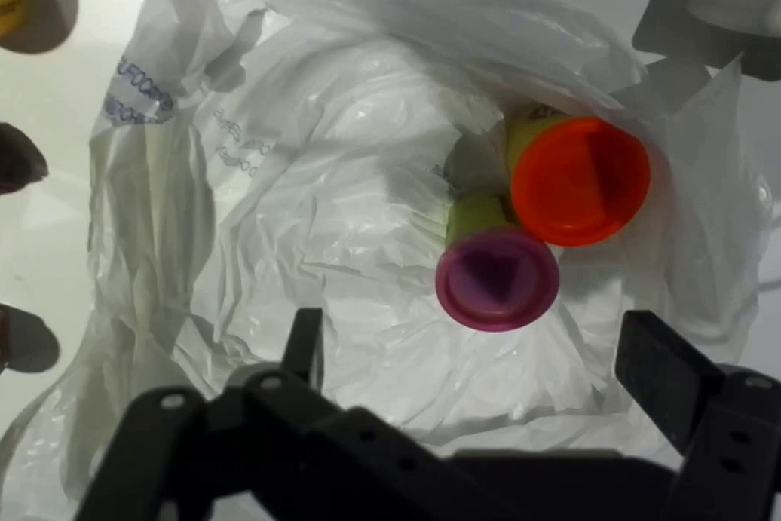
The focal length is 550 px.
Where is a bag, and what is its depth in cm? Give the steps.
Pixel: (310, 97)
Opposite edges: (89, 249), (762, 249)
Size in the image = 762 - 89 = 673 px
Real size ≈ 31.2 cm
Distance = focal length · real size / size in the image = 550 · 31.2 / 673 = 25.5 cm
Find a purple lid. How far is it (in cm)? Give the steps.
Pixel: (498, 277)
Opposite edges: (438, 298), (555, 263)
Size in the image = √((555 - 438)² + (298 - 263)²) = 122 px
Real size ≈ 5.0 cm
Distance = focal length · real size / size in the image = 550 · 5.0 / 122 = 22.5 cm
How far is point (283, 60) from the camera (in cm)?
23.0
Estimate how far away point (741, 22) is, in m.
0.193
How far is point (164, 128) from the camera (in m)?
0.243
